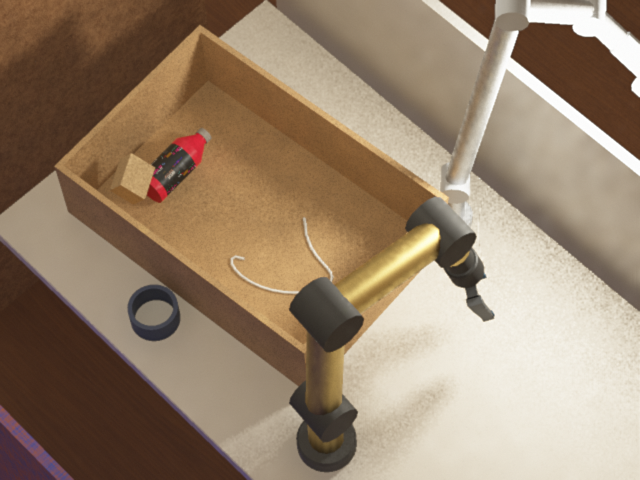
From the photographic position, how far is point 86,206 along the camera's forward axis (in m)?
3.766

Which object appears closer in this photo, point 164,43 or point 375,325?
point 375,325

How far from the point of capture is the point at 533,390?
11.993 ft

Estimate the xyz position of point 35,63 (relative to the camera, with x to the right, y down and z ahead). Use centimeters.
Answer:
(-56.7, -35.2, 405.9)

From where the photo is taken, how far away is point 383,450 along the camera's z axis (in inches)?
142.17

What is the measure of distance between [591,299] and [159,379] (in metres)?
0.804

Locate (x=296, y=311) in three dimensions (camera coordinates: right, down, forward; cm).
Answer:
(-3.7, 11.2, 318.3)

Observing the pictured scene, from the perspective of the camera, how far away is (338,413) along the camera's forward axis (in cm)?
342.7

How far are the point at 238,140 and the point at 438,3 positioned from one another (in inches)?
20.69

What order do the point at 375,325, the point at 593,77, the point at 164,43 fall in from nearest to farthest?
the point at 375,325, the point at 164,43, the point at 593,77

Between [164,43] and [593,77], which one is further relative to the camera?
[593,77]

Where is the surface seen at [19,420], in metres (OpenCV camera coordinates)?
(-0.662, 0.398, 4.490)

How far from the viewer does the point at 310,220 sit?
151.11 inches

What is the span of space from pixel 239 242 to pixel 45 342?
3.013 feet

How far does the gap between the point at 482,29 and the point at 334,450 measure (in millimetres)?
1670

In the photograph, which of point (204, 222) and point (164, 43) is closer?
point (204, 222)

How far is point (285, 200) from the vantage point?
3861 mm

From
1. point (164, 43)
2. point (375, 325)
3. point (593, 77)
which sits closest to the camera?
point (375, 325)

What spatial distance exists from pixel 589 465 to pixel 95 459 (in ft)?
4.236

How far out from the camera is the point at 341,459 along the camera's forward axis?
356.9 centimetres

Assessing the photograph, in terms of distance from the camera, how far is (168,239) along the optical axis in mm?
3831

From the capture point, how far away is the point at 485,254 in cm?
379.2

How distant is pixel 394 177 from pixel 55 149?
0.929 m
